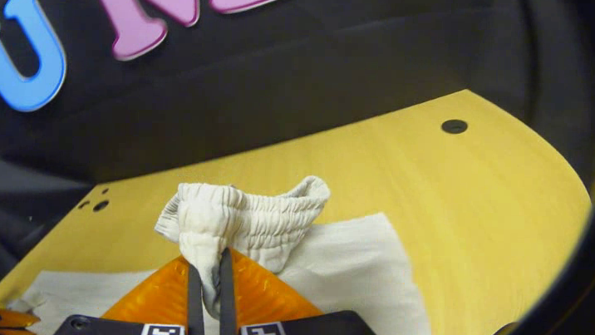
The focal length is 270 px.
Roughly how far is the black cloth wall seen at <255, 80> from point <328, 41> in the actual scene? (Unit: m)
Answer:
0.175 metres
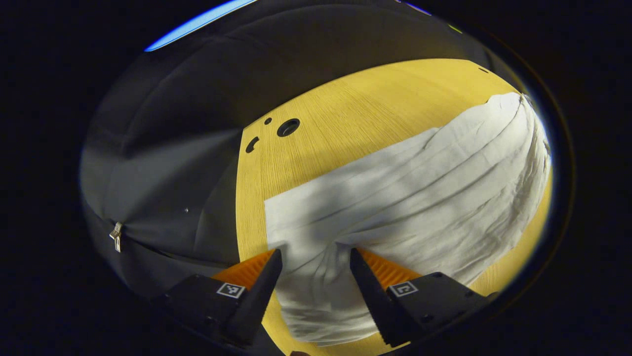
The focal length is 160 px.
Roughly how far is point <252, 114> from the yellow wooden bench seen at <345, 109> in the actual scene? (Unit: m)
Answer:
0.263 metres
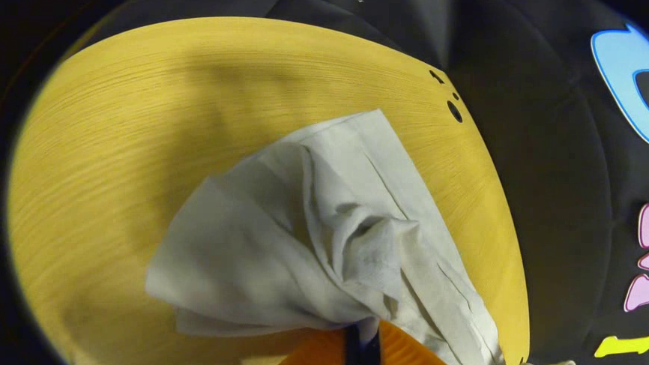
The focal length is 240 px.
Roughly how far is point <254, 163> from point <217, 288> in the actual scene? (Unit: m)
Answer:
0.075 metres
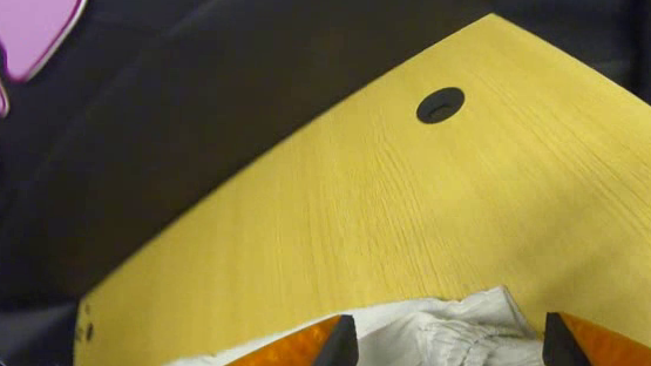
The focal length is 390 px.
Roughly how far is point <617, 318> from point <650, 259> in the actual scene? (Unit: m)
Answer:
0.044 metres
